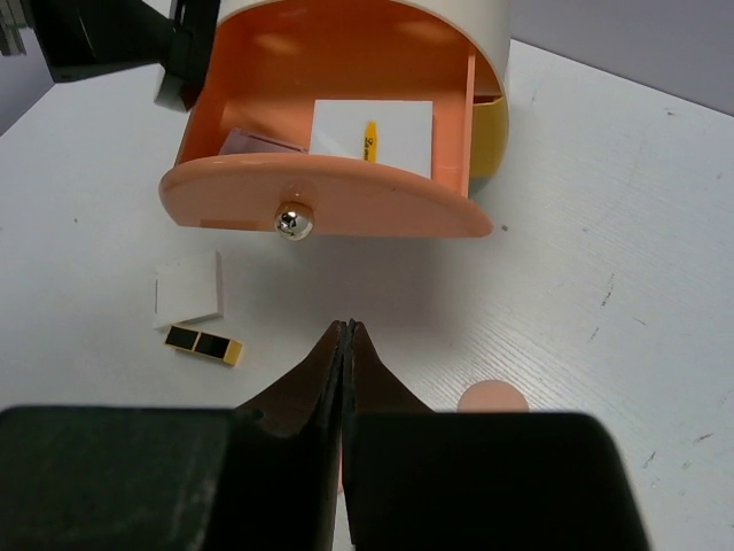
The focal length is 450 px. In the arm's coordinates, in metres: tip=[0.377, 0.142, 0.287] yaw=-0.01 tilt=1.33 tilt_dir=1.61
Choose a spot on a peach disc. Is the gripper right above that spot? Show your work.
Peach disc: pixel (493, 397)
Where the gripper would land: (425, 430)
Gap right in the picture ≈ 0.060 m
Gap up in the picture ≈ 0.026 m
Picture right, in the arm's axes = (cos(yaw), sin(yaw)) = (cos(-0.01), sin(-0.01)) = (1.000, -0.010)
Picture up, in the arm's axes = (-sin(yaw), cos(yaw)) = (0.010, 1.000)
Move = gap right × picture right + gap up × picture up = 0.060 × (1.000, -0.010) + 0.026 × (0.010, 1.000) = (0.060, 0.025) m
New position = tip + move = (0.377, 0.142) + (0.060, 0.025) = (0.437, 0.167) m
Distance to move = √(0.060² + 0.025²) = 0.065 m
Lined up (within 0.02 m)? 0.065 ≥ 0.02, so no
